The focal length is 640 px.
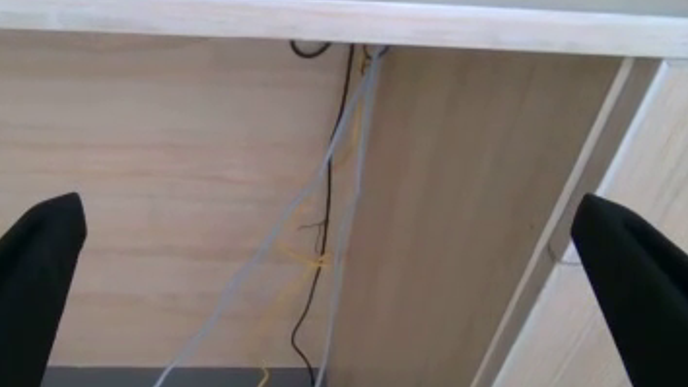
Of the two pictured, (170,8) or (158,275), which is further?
(158,275)

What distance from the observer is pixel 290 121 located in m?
0.901

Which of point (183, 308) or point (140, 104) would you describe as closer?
point (140, 104)

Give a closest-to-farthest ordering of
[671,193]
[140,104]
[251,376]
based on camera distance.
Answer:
[671,193], [140,104], [251,376]

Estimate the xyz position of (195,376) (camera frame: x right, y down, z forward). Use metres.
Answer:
(-0.284, 0.352, 1.204)

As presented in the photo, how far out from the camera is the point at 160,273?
1064mm

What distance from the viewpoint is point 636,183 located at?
1.122 ft

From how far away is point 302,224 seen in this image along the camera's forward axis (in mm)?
1006

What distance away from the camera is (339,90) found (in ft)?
2.878

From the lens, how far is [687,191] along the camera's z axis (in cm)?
35.0

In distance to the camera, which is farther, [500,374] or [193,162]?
[193,162]

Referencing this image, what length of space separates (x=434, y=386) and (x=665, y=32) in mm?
393

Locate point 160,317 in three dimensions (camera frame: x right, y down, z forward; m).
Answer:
(-0.330, 0.225, 1.133)

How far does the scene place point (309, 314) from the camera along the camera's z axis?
3.756 ft

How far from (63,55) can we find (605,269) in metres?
0.812

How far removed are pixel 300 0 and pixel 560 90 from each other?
0.192m

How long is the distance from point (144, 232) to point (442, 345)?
59.5 centimetres

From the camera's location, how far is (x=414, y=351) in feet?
2.123

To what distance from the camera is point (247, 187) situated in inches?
38.01

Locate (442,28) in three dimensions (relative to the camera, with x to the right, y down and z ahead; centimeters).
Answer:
(3.9, -6.5, 26.4)

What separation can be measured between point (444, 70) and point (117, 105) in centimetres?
47.1

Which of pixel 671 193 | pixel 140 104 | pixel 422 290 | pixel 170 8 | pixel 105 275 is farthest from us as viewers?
pixel 105 275

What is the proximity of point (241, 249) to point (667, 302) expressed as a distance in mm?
965
